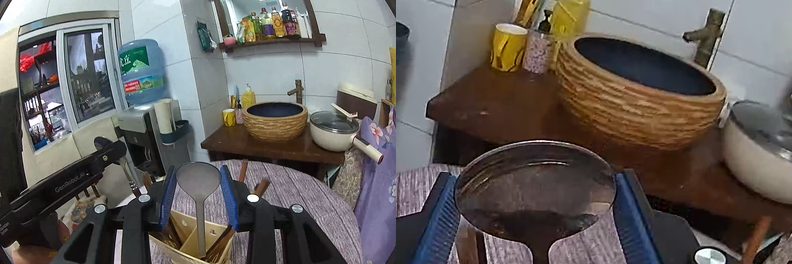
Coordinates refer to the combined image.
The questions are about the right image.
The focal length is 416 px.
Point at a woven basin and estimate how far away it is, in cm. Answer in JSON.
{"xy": [637, 94], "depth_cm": 72.6}
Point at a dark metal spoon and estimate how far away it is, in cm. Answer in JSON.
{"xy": [537, 196], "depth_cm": 11.2}
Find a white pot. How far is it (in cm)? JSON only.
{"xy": [777, 160], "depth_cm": 66.0}
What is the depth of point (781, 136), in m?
0.715
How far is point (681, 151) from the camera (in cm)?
84.0
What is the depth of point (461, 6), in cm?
83.9
